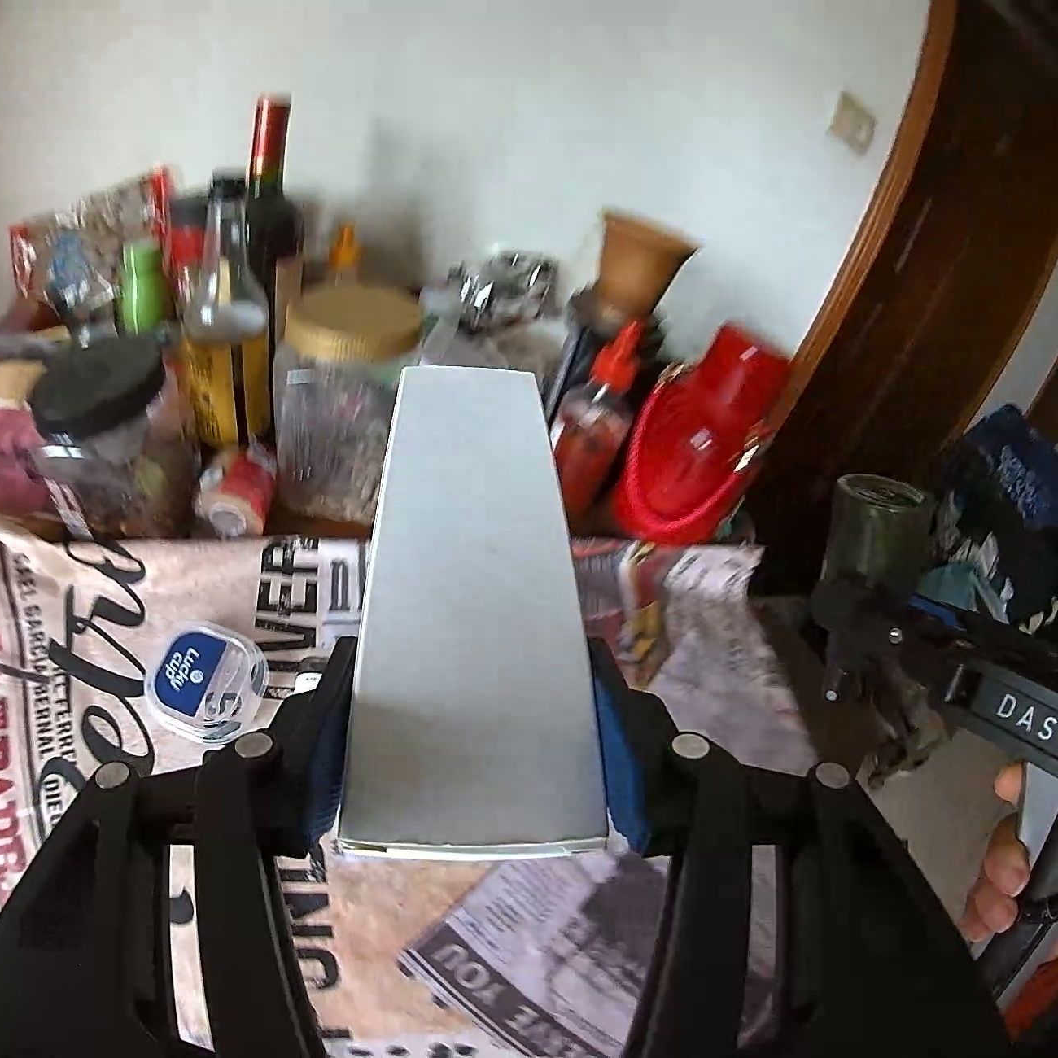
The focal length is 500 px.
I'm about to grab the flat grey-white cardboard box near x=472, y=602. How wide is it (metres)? Somewhere near 0.048 m.
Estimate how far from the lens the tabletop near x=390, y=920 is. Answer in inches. Depth: 7.5 in.
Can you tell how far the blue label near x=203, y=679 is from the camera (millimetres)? Somewhere near 254 mm.
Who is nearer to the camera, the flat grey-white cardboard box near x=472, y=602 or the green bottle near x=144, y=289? The flat grey-white cardboard box is nearer.
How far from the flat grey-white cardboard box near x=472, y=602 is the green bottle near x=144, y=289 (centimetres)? That's roughly 41.7 cm.
